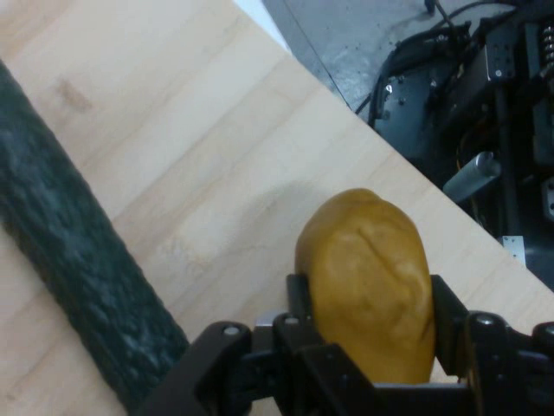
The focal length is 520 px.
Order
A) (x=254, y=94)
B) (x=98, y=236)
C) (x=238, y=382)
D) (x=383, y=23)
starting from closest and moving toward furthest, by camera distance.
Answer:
1. (x=238, y=382)
2. (x=98, y=236)
3. (x=254, y=94)
4. (x=383, y=23)

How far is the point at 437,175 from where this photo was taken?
2.195 ft

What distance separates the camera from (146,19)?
0.879 feet

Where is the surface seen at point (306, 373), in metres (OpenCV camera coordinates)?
(0.006, 0.036, 0.113)

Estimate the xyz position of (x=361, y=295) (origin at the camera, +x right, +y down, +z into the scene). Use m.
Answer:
(0.027, 0.028, 0.166)

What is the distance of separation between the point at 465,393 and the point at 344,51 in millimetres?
784

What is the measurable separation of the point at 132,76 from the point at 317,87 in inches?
3.64

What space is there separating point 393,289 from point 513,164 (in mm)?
444

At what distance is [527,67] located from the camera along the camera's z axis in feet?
1.758

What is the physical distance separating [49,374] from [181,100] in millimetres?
142

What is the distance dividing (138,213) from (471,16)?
30.65 inches

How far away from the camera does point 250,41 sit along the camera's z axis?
10.56 inches

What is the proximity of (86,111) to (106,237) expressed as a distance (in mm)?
75

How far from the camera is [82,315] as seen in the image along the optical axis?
209 mm

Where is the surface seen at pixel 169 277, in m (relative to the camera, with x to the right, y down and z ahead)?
(-0.051, 0.033, 0.247)

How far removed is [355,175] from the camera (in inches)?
10.20

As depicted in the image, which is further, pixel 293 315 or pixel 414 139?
pixel 414 139

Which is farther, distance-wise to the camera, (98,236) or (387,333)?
(98,236)

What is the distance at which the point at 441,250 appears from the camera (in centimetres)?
25.4

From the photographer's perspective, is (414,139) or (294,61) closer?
(294,61)

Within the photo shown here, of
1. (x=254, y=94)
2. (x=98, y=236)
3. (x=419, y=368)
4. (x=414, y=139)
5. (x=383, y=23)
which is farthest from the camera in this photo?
(x=383, y=23)

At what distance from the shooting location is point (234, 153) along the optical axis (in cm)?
25.8

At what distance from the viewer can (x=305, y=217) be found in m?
0.254
